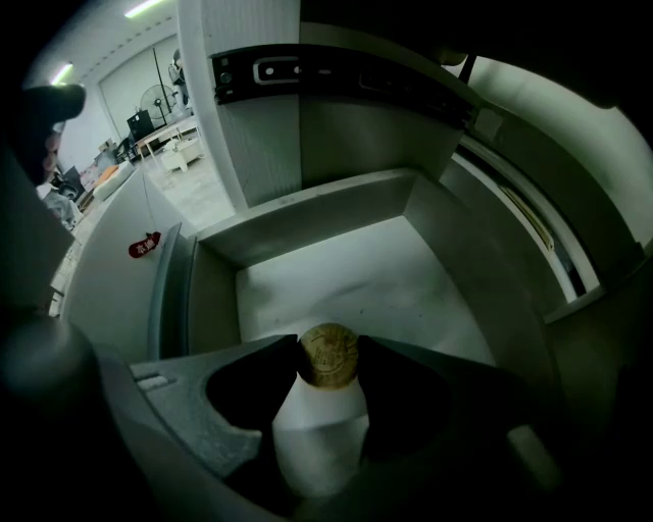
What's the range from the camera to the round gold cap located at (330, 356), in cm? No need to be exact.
9 centimetres
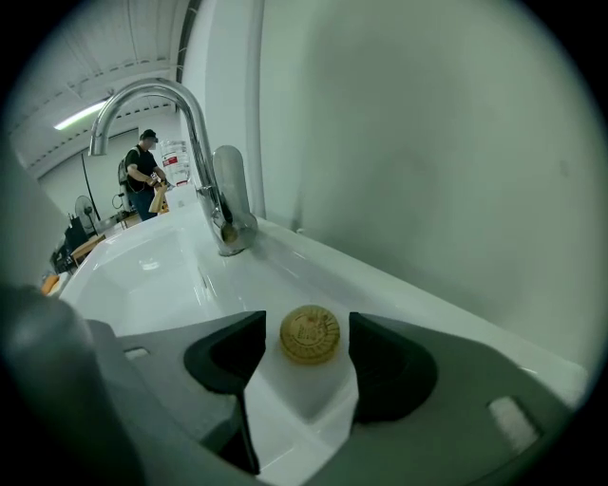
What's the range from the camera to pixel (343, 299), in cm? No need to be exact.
12 centimetres
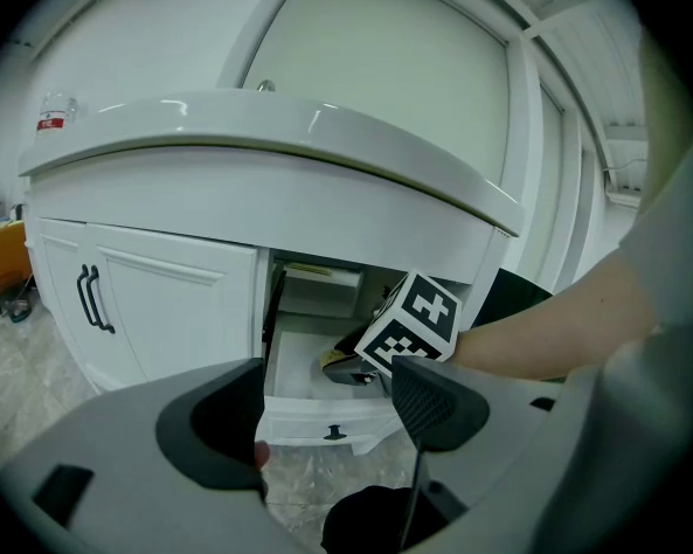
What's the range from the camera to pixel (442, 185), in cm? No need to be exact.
16 centimetres
